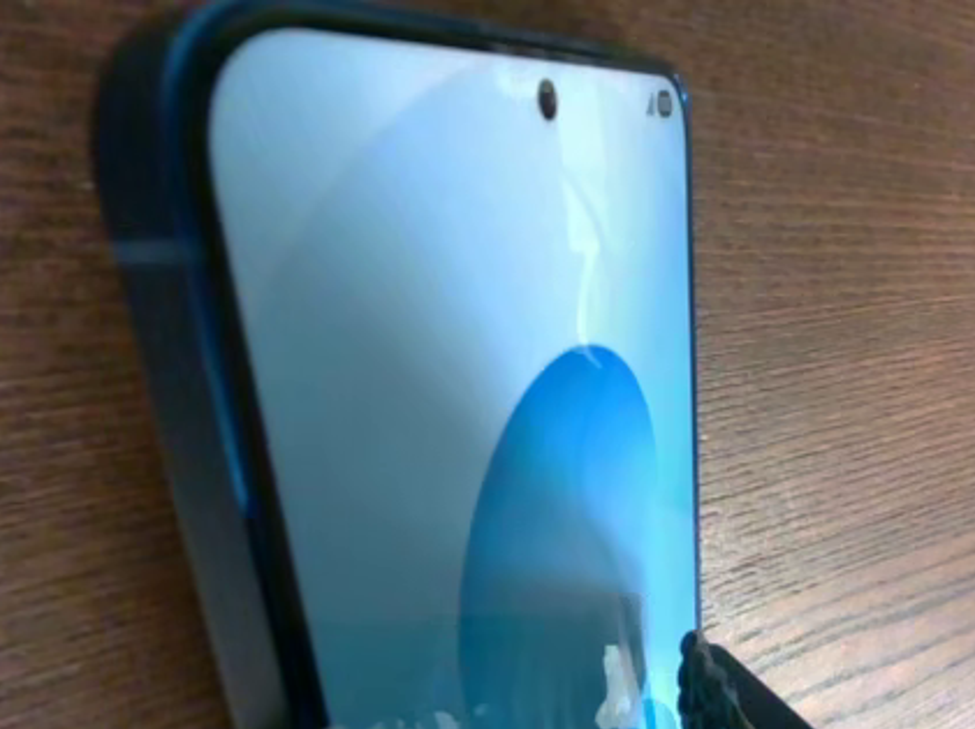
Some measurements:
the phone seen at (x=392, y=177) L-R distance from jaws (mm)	13 left
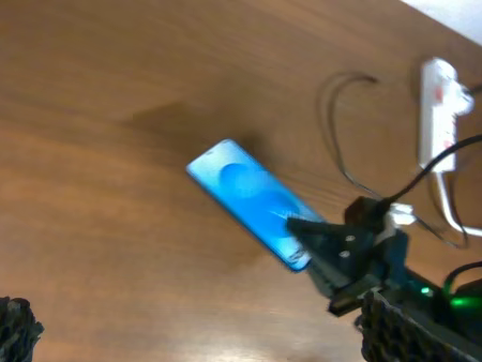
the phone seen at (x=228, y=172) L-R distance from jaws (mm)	30 right
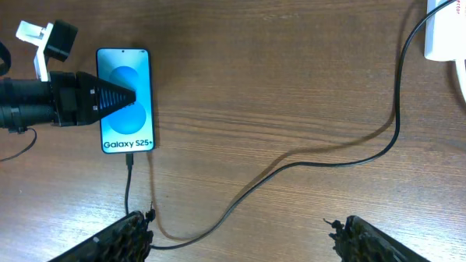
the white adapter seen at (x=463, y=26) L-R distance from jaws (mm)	235 right
